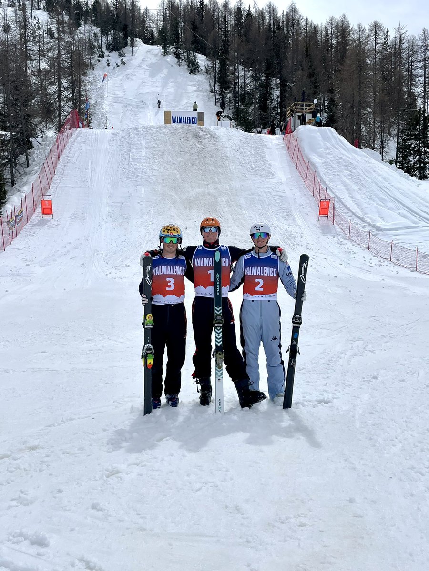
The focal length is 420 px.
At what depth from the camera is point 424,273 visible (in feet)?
40.6

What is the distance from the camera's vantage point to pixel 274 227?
54.5 feet

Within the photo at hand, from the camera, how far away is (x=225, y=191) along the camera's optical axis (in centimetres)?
1978

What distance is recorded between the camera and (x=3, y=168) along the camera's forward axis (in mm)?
25375

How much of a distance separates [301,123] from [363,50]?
24087 millimetres

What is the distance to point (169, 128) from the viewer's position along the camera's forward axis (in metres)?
25.6

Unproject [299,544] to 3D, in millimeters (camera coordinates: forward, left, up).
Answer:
(2434, -496, -1511)

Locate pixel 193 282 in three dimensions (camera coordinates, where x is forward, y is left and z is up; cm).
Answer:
(454, 23, 3)

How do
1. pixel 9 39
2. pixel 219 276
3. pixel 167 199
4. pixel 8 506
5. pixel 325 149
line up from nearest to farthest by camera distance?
pixel 8 506, pixel 219 276, pixel 167 199, pixel 325 149, pixel 9 39

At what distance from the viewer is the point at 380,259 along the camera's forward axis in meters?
13.9

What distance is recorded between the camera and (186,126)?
85.3 ft

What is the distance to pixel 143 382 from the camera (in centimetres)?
534

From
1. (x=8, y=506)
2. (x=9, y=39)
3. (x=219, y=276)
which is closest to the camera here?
(x=8, y=506)

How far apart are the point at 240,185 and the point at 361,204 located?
569 centimetres

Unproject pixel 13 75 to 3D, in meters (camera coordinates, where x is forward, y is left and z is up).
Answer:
(28.50, 13.75, 14.37)

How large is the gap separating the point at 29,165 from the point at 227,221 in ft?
50.6

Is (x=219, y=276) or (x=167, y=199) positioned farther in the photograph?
(x=167, y=199)

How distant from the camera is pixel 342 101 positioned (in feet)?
131

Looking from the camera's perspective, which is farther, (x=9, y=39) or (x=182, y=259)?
(x=9, y=39)

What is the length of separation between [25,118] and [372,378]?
29212 millimetres

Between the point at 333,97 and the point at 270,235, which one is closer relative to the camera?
the point at 270,235

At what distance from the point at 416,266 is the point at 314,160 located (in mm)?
10834

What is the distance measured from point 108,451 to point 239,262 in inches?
89.9
